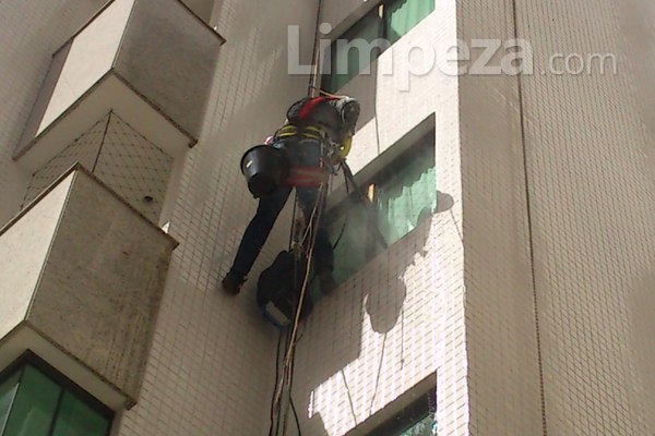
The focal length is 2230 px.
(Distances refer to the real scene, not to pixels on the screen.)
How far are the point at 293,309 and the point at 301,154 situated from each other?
3.66ft

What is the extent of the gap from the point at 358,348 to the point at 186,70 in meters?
3.75

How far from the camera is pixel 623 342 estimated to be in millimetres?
14078

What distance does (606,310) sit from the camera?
46.8 feet

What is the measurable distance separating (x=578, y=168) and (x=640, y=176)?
1610 millimetres

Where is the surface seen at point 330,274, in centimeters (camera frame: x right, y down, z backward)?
(2, 37, -1455)

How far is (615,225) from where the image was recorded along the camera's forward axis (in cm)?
1582

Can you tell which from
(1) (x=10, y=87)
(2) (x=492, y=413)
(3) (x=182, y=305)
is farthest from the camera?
(1) (x=10, y=87)

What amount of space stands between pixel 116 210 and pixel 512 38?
4.65 meters

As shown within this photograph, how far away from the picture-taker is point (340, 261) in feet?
49.3

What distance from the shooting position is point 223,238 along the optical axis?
49.5 feet

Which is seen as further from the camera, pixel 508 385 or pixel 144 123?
pixel 144 123

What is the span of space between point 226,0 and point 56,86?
2.23 metres

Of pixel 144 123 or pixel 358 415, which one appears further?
pixel 144 123

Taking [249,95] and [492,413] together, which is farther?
[249,95]

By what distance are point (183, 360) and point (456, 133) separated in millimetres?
2304

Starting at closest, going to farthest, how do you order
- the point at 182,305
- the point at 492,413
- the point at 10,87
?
the point at 492,413
the point at 182,305
the point at 10,87

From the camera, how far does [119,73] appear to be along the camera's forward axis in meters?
15.4

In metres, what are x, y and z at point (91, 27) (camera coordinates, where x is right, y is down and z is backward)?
(-1.82, -1.47, -17.16)

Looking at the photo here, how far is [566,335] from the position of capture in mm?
13172

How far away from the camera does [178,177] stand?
1522 centimetres

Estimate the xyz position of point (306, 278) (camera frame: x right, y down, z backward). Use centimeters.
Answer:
(-14, 39, -1429)

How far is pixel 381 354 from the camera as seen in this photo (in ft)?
42.4
